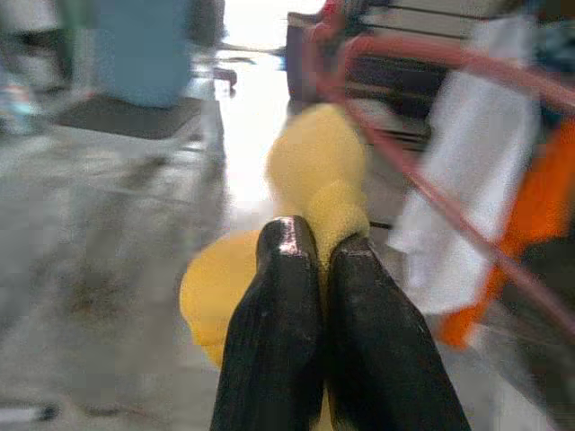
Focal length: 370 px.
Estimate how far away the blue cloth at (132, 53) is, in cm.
100.9
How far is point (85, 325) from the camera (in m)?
0.89
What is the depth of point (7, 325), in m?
0.87
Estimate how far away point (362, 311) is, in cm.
6.3
